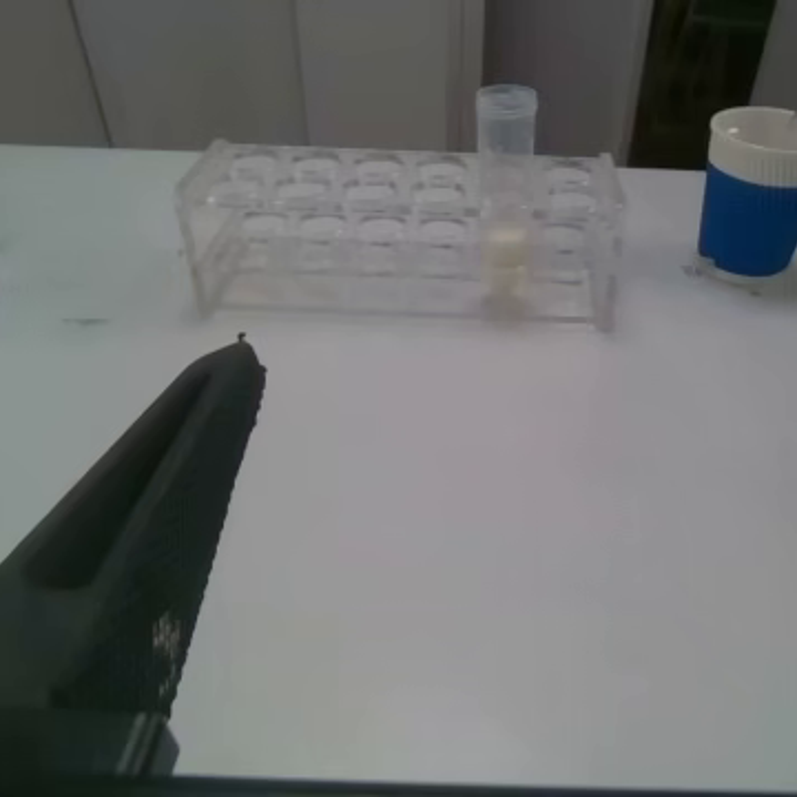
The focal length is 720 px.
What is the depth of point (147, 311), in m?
0.418
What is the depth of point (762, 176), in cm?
40.6
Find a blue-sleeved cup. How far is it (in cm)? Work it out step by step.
Location: (769, 164)
Endpoints: (764, 278), (781, 108)
Apparent size = sqrt((781 - 764)**2 + (278 - 108)**2) = 171 px
Actual size ~ 10.3 cm
Depth = focal length * actual size / apparent size = 720 * 10.3 / 171 = 43.4 cm
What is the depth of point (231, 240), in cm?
40.5
